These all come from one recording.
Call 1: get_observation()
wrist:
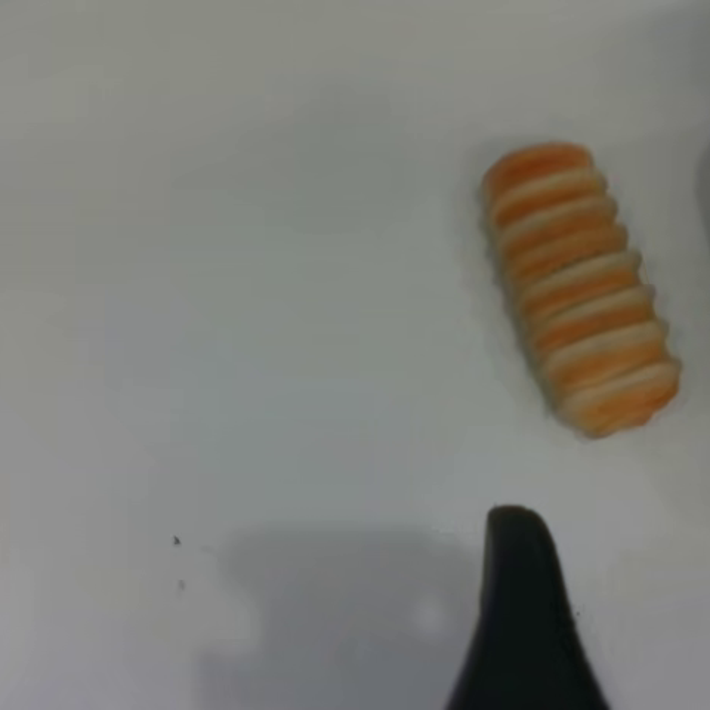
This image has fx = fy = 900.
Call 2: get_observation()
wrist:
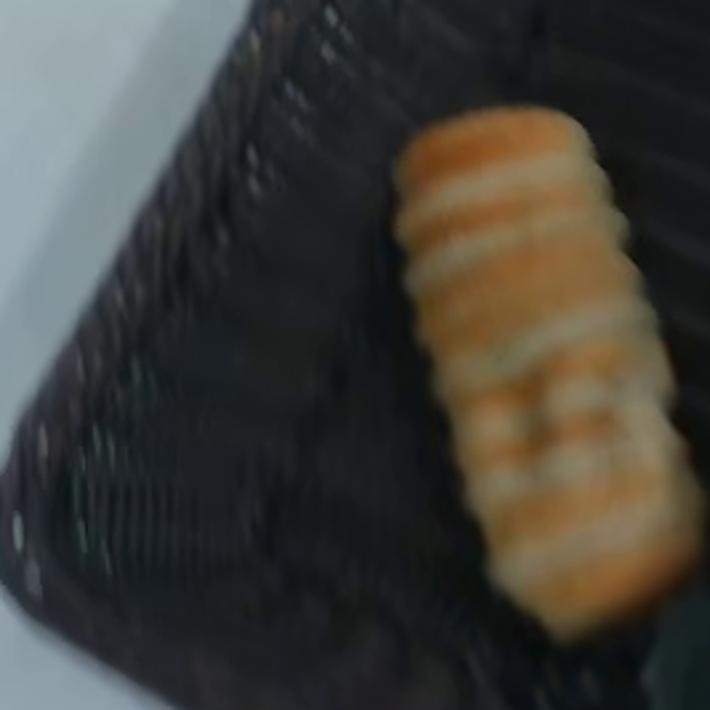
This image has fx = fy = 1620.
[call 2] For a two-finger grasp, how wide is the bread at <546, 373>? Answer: 6.8 centimetres.
